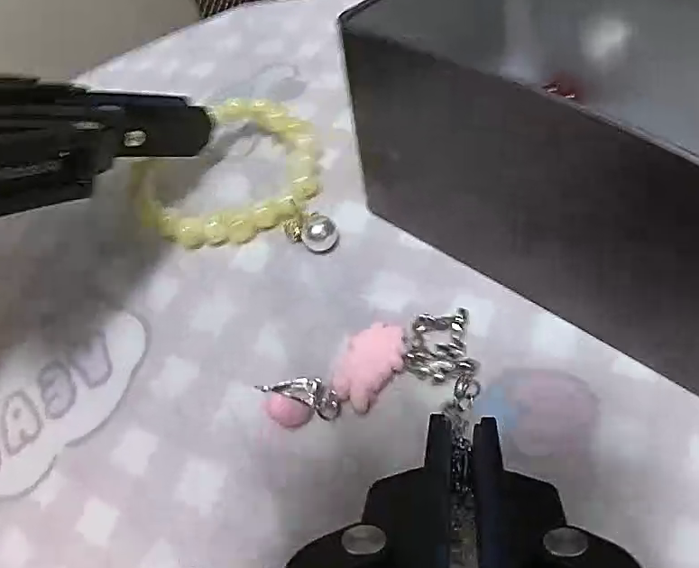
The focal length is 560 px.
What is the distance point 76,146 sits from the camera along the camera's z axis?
12.4 cm

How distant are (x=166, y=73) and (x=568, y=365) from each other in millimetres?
242

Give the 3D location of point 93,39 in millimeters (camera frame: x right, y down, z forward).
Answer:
(-397, -356, 712)

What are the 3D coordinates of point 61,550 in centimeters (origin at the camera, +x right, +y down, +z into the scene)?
(-8.4, 7.1, 12.8)

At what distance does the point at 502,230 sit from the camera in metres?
0.139

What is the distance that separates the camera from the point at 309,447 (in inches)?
5.37

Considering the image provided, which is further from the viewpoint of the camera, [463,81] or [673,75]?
[673,75]

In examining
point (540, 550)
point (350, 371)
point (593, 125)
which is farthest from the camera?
point (350, 371)

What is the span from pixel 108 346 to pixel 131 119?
0.071 m

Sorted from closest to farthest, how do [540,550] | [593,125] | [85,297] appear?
[540,550] → [593,125] → [85,297]

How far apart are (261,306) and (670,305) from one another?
0.113 m

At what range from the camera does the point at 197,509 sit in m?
0.131

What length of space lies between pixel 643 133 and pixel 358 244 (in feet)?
0.327

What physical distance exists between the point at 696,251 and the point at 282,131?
15.9 centimetres

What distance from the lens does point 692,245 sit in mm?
96

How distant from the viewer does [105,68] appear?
289mm

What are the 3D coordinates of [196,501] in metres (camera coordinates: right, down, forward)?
(-0.041, 0.055, 0.132)

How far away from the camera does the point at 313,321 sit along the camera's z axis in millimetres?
160

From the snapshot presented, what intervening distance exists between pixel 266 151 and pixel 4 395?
0.133m

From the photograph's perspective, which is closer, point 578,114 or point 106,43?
point 578,114

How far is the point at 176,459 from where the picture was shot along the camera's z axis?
0.140 m

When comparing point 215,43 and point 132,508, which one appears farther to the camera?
point 215,43

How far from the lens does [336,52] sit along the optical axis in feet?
0.823
